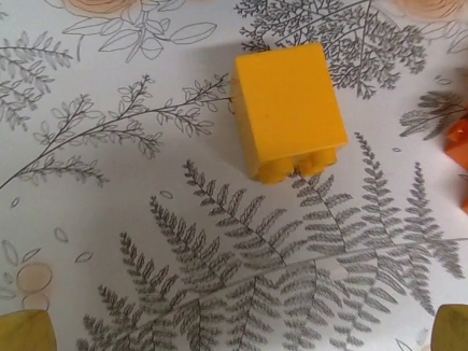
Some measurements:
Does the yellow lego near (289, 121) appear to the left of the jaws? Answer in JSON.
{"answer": false}
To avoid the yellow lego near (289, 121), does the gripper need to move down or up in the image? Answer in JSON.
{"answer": "down"}
